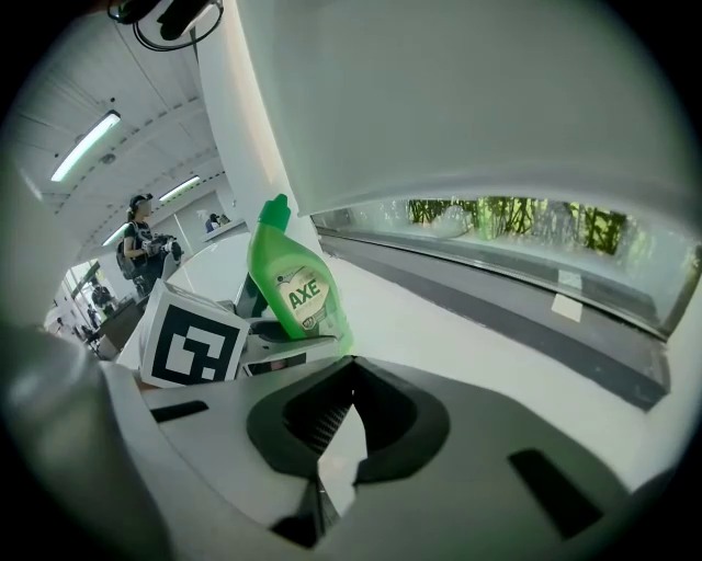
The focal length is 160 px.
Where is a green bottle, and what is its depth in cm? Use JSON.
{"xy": [298, 287], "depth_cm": 17.7}
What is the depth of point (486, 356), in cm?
16.6
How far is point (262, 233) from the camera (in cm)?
15.0
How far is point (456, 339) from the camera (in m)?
0.206
